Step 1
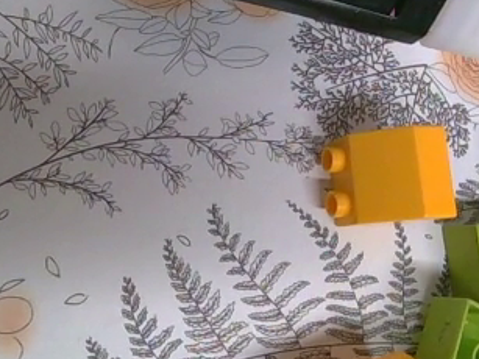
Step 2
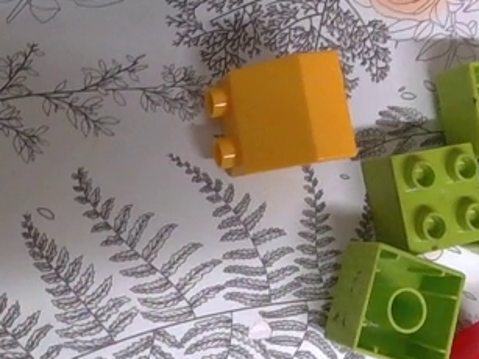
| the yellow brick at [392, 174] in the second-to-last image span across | 0.043 metres |
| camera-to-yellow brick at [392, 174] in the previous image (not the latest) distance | 0.205 metres |
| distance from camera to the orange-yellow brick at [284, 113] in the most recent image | 0.174 metres |
